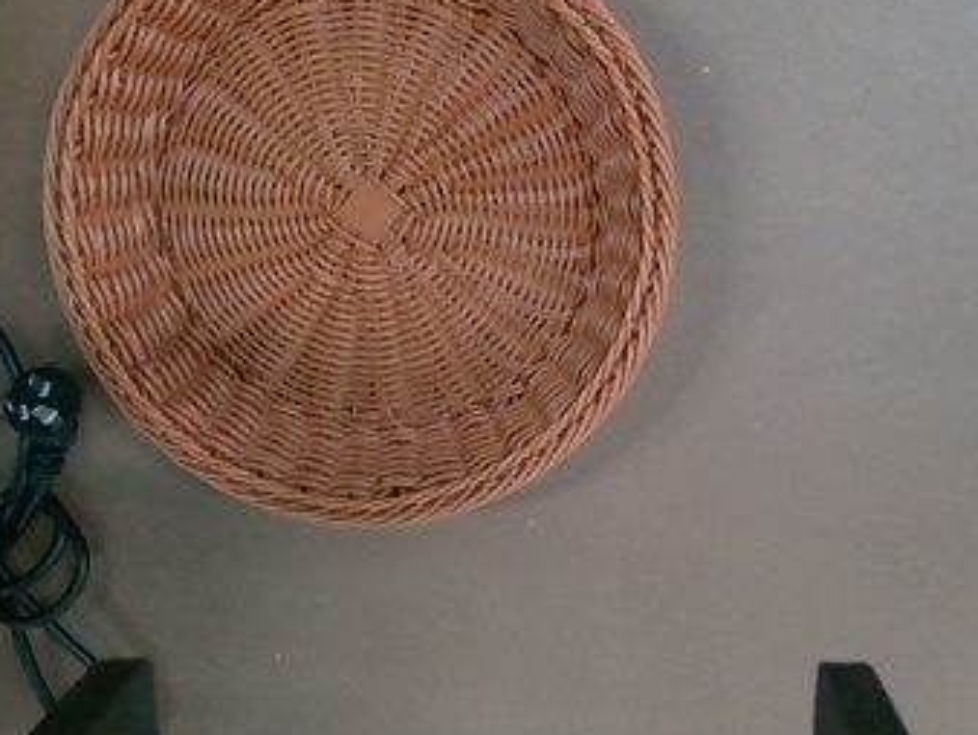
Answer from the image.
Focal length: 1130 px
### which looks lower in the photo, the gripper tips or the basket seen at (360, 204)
the gripper tips

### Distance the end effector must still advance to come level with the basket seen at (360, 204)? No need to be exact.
40 centimeters

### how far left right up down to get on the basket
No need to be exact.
left by 9 centimeters, then up by 4 centimeters

